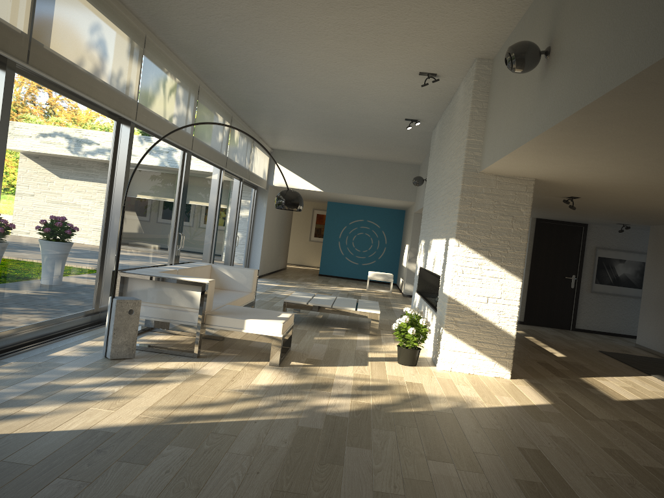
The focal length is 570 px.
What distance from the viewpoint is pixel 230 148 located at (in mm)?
9762

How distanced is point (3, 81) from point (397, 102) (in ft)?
16.2

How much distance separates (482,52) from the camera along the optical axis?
540 cm

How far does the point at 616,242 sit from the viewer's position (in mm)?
10359

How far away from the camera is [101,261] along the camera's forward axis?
582 centimetres

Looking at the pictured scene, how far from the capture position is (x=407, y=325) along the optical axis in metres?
5.63

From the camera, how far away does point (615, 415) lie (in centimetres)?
465

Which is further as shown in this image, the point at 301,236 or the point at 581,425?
the point at 301,236

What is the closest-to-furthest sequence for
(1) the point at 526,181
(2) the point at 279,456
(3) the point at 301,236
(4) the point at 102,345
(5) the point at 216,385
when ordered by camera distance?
(2) the point at 279,456, (5) the point at 216,385, (4) the point at 102,345, (1) the point at 526,181, (3) the point at 301,236

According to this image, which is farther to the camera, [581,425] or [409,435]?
[581,425]

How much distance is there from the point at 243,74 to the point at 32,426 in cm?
526

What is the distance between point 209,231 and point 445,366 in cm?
506

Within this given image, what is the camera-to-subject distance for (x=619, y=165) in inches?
171

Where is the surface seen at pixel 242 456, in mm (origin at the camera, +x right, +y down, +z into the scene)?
(-454, 1085, 2908)

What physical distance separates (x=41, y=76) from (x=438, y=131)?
5456mm

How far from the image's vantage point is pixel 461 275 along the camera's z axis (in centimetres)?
558

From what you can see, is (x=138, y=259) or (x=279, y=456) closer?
(x=279, y=456)

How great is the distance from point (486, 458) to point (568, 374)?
3304 millimetres

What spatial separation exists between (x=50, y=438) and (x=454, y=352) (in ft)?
12.4

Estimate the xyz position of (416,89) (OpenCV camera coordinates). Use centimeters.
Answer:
(102, -184, 692)

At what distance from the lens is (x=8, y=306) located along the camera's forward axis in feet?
14.4

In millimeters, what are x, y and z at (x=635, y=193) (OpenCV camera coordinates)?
(3034, -480, 5742)

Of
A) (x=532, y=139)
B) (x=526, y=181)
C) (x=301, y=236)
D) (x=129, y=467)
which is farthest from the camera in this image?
(x=301, y=236)
